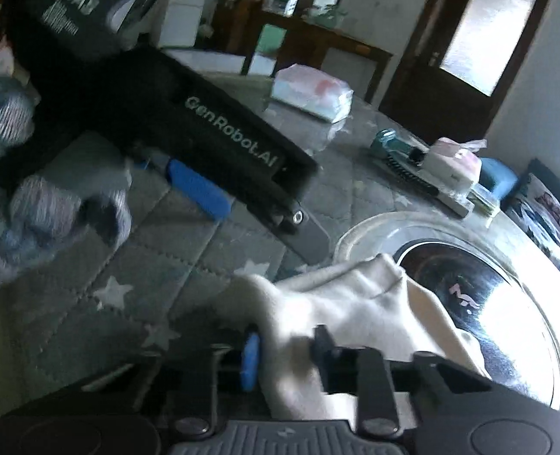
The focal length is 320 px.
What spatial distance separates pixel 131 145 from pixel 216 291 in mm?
117

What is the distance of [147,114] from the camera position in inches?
3.86

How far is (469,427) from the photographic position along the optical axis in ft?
0.146

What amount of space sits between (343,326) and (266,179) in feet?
0.370

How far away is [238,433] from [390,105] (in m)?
2.682

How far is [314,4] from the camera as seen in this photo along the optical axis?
270.8cm

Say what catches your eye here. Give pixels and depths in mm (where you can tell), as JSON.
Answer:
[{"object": "grey knitted glove", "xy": [40, 219], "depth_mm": 103}, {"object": "round glass inset", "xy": [498, 284]}, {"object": "tabletop", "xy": [165, 267], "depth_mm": 204}, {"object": "white plastic packet", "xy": [312, 90], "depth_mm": 503}, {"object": "cream cloth", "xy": [355, 297], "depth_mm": 204}]

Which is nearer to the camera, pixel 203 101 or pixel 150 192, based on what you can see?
pixel 203 101

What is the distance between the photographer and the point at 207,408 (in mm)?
59

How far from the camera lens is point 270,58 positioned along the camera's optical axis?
11.311ft

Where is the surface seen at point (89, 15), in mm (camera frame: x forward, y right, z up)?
(88, -74, 85)

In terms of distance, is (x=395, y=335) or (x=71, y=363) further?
(x=395, y=335)

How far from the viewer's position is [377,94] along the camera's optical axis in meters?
2.370

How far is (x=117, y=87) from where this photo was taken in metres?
0.094

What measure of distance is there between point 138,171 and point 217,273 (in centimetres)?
13.8

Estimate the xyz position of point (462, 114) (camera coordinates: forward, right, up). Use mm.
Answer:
(2024, 1352, 877)

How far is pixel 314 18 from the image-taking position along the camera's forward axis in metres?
2.305

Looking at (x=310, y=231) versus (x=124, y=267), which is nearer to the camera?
(x=310, y=231)
